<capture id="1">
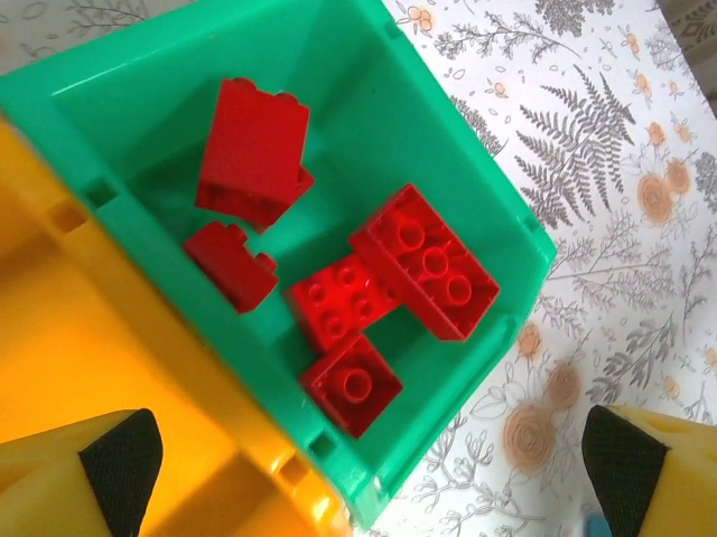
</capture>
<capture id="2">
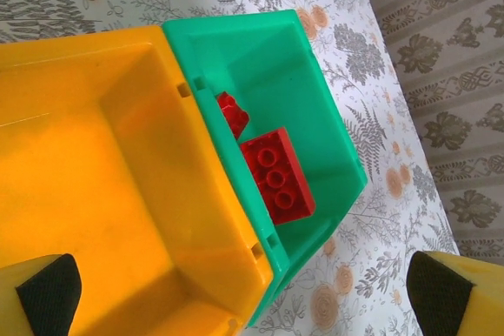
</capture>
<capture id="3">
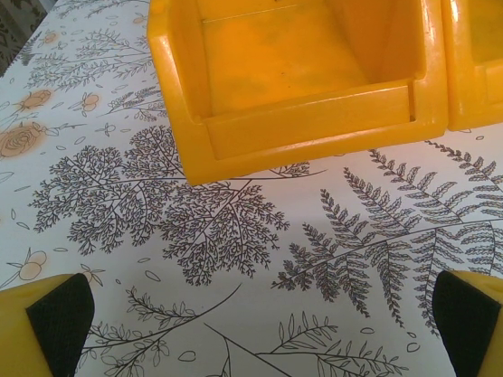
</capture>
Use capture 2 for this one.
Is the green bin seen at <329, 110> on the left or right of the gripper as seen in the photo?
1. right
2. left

1

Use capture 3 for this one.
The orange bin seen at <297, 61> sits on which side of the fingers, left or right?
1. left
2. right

2

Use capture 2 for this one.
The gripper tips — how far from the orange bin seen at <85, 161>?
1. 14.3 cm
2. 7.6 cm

1

